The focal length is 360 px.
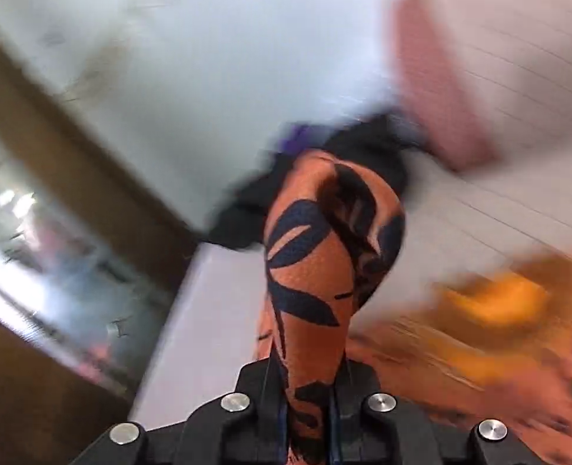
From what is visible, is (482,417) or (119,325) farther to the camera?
(119,325)

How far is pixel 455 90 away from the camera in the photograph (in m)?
0.396

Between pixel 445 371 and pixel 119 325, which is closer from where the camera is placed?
pixel 445 371

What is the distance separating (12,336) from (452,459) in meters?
0.916

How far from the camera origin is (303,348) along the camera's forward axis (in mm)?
76

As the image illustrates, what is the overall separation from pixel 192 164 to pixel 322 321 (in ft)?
3.389

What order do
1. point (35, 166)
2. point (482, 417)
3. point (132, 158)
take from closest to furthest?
point (482, 417) < point (35, 166) < point (132, 158)

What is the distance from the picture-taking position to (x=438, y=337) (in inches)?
11.53

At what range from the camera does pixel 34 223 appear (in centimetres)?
76.4

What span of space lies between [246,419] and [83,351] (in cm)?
91.0

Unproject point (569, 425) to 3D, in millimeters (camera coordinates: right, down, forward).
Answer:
(192, 133, 161)

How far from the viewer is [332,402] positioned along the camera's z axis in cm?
7.9

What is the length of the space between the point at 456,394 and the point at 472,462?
222mm

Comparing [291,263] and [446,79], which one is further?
[446,79]

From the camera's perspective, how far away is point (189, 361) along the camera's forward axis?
0.543 metres

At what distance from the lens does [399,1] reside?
1.592 feet

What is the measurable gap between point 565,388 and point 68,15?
1186mm

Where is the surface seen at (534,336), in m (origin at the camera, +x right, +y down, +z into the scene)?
(0.197, 0.084, 0.227)

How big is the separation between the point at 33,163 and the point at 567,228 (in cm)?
110.7

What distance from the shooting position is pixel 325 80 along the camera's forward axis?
0.735 m

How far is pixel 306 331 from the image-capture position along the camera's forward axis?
75 mm

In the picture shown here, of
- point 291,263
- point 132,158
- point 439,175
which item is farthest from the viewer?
point 132,158

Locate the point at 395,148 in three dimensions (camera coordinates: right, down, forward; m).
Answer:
(0.151, -0.117, 0.472)
